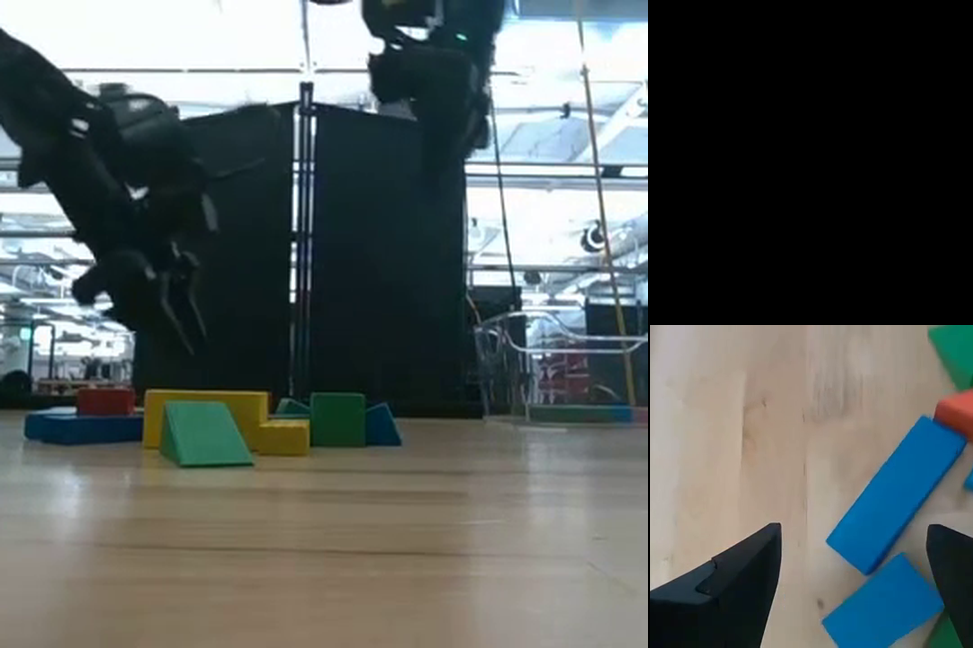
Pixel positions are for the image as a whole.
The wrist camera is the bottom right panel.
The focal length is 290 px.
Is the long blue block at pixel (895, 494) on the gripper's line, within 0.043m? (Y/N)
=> Y
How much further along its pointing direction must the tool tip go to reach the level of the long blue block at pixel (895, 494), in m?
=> 0.048m
